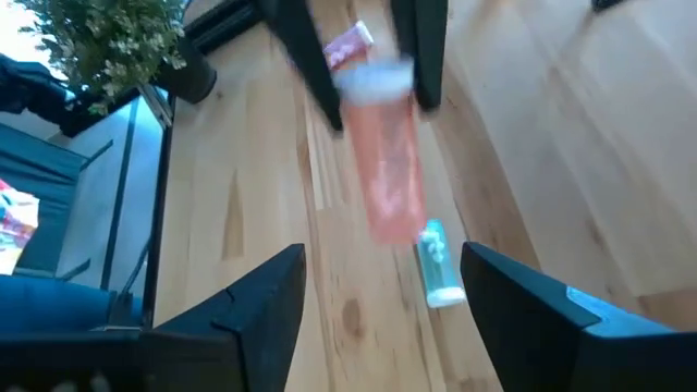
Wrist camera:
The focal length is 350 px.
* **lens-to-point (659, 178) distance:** 9.3 in
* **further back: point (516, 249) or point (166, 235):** point (166, 235)
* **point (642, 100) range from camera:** 10.2 in
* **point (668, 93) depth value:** 9.9 in
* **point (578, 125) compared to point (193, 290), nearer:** point (578, 125)
